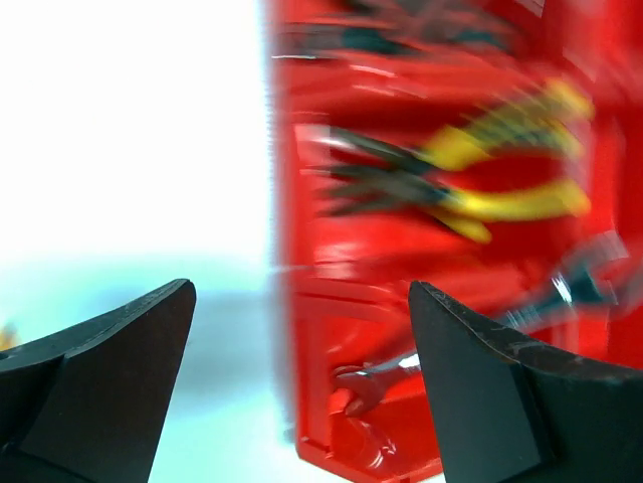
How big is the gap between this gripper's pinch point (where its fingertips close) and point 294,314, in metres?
0.104

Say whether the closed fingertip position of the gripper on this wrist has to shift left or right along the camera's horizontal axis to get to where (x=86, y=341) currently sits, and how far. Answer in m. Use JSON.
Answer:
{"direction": "left", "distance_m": 0.045}

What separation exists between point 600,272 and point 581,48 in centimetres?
13.4

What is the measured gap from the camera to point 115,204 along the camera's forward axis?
0.247 metres

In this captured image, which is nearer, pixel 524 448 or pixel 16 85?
pixel 524 448

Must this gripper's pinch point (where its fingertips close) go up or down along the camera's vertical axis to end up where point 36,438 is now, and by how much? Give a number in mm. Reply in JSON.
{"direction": "down", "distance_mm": 17}

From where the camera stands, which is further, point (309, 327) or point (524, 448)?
point (309, 327)

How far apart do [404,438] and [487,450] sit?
21.0cm

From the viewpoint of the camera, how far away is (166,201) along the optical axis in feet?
0.840

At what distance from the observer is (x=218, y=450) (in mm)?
284

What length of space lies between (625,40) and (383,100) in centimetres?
27.9

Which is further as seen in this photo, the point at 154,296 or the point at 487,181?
the point at 487,181

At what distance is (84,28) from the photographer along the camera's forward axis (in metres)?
0.232

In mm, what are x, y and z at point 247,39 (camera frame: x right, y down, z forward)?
(-44, -136, 259)

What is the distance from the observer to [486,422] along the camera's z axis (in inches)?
3.26

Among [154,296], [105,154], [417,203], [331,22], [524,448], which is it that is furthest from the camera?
[417,203]

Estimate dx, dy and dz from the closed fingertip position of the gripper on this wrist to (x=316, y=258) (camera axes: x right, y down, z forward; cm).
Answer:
(0.7, -0.9, 8.9)

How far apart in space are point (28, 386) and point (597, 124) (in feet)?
1.390

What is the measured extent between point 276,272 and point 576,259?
0.192 meters

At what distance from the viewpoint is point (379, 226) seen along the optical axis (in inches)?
11.69

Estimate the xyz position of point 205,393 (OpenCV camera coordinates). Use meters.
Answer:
(-0.076, 0.105, 0.277)

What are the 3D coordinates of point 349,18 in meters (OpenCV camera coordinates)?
(0.020, -0.131, 0.226)

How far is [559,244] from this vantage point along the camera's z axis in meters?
0.249

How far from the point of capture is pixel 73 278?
24.5 cm

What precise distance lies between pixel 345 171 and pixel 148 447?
0.197m

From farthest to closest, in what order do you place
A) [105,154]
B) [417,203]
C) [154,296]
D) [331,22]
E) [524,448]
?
[417,203] → [105,154] → [331,22] → [154,296] → [524,448]

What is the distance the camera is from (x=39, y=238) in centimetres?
23.8
